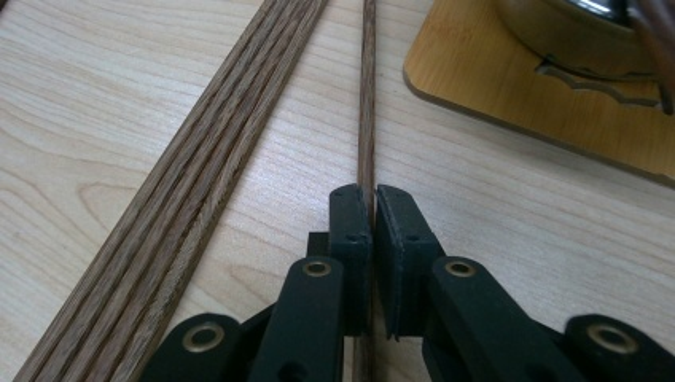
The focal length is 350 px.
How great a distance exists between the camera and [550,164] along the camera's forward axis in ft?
0.39

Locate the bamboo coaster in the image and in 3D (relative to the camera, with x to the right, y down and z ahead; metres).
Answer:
(510, 88), at (0.064, -0.038, 0.126)

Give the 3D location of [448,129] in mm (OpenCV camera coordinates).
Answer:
(41, -22, 127)

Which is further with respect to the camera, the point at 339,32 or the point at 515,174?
the point at 339,32

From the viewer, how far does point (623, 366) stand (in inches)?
1.93

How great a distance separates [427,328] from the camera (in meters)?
0.07

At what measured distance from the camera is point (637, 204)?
11.3 centimetres

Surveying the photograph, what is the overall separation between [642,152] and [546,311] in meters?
0.06

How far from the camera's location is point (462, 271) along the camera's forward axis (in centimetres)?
7.0

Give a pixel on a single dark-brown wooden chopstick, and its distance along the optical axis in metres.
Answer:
[366,96], 0.132 metres

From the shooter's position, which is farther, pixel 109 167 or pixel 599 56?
pixel 109 167

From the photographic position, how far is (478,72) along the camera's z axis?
0.13m

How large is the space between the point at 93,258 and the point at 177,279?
0.113 ft

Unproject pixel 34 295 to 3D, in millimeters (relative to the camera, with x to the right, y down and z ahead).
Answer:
(-103, 36, 117)

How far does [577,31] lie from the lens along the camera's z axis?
0.10m

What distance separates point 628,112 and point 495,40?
2.05 inches

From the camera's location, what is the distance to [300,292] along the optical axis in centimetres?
6.3

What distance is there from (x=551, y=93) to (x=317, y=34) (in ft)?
0.31
